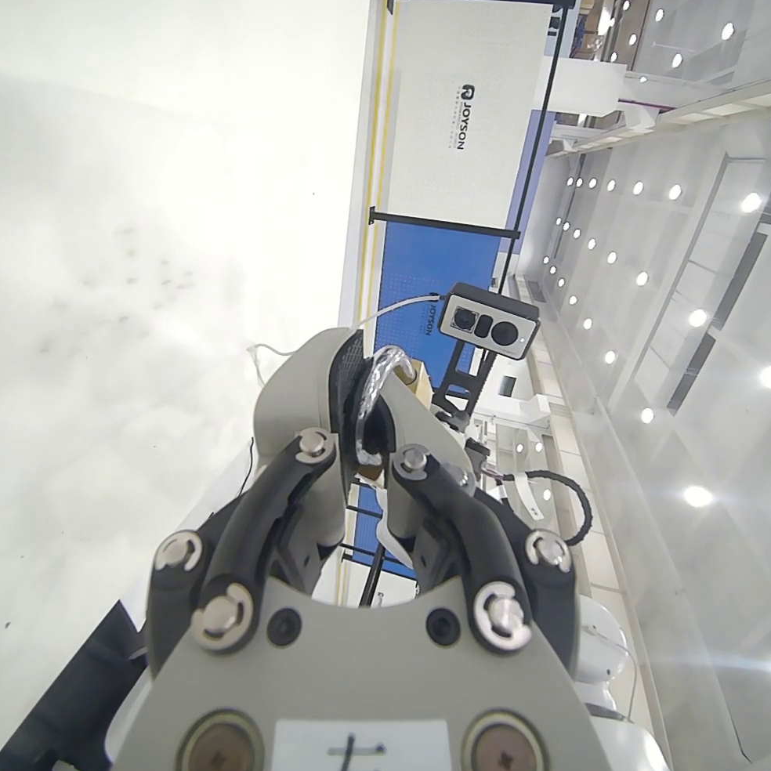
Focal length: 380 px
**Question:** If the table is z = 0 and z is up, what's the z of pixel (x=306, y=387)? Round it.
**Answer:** Around 0.17m.

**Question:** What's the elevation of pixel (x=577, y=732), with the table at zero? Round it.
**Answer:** Around 0.24m.

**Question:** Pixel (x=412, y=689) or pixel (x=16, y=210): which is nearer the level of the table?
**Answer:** Pixel (x=16, y=210).

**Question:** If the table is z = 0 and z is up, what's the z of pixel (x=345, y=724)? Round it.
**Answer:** Around 0.20m.

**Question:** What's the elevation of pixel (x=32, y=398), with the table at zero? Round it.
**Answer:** Around 0.00m.

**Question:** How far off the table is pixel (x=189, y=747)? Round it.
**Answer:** Around 0.18m.

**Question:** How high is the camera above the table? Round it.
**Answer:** Around 0.20m.

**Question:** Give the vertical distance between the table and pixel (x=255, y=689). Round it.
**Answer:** Around 0.19m.

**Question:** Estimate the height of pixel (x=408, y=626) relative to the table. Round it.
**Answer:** Around 0.21m.

